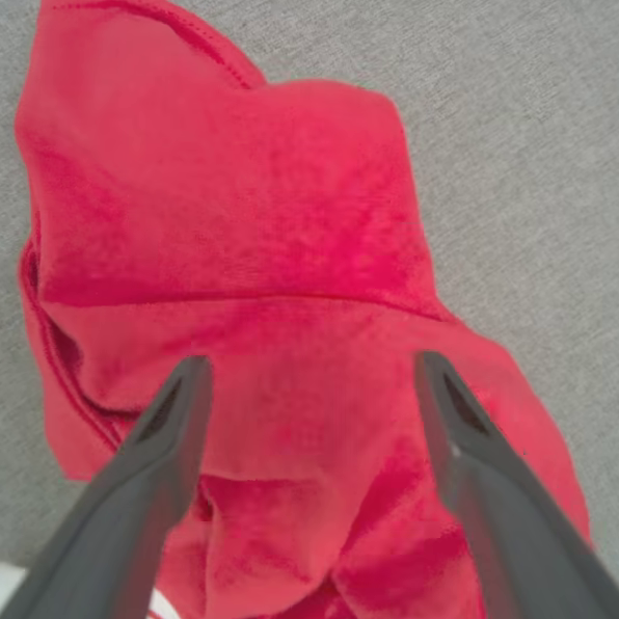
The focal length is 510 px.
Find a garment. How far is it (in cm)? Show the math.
Position in the image: (224, 246)
Opposite edges: (46, 438), (426, 245)
Apparent span = √((426 - 46)² + (438 - 245)²) = 426 px
Real span ≈ 14.4 cm
Depth = focal length × real span / apparent span = 510 × 14.4 / 426 = 17.2 cm
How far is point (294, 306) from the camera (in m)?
0.160
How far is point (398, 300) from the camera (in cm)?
17.3
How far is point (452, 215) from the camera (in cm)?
20.3
